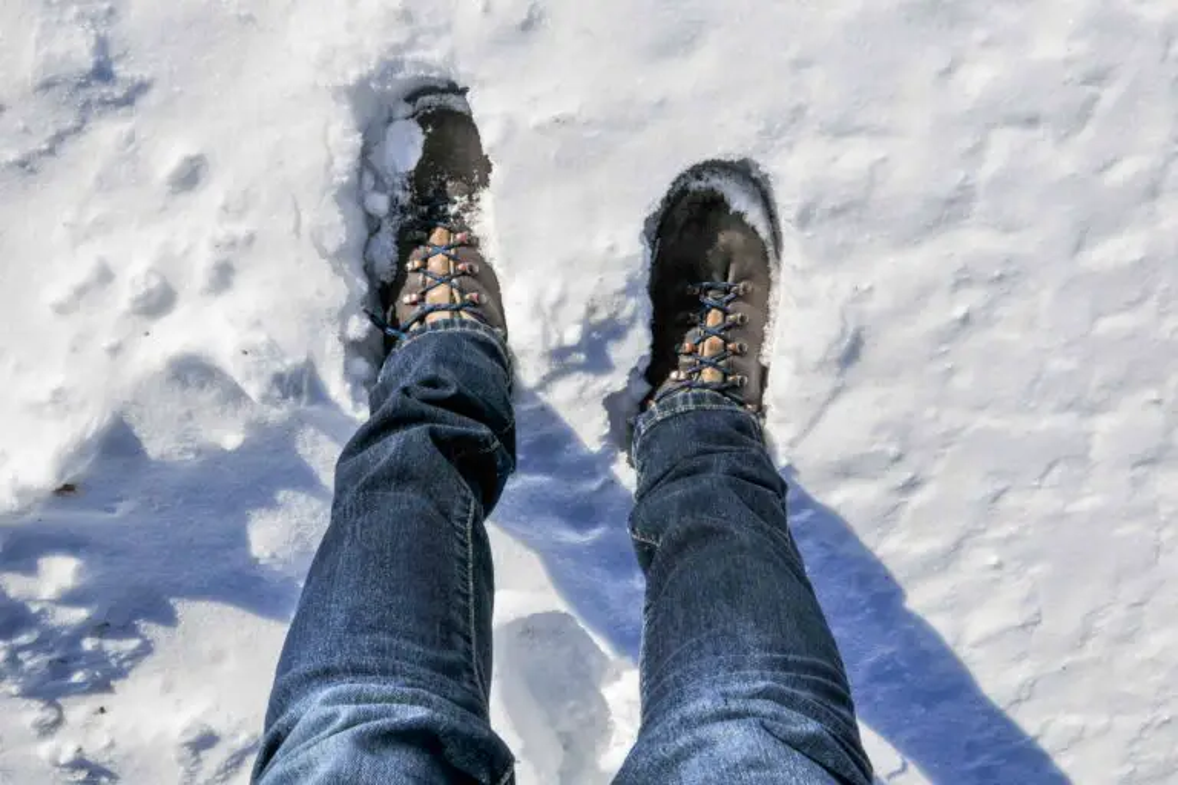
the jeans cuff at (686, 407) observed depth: 112 cm.
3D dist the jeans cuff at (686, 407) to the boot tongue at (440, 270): 24 cm.
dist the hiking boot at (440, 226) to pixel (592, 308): 15 cm.
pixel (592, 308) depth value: 111 cm.
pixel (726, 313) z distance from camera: 116 cm.
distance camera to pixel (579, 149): 110 cm.
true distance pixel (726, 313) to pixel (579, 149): 20 cm.
